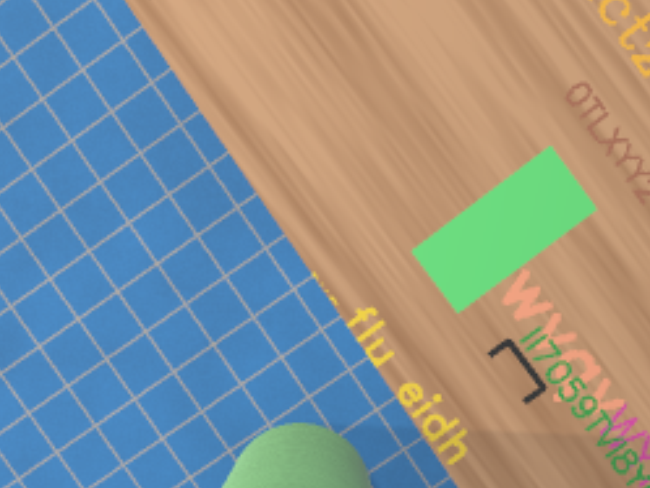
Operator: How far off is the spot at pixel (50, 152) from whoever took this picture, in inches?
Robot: Around 7.8 in.
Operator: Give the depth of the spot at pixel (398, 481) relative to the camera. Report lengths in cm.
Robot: Maybe 19.2 cm.
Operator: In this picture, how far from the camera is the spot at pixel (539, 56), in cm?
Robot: It's roughly 19.7 cm from the lens.
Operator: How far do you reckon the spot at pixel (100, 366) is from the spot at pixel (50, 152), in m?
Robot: Best guess: 0.054 m.
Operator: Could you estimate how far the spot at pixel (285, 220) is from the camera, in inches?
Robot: About 7.7 in.
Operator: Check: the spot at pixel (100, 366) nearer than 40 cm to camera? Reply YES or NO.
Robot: YES.
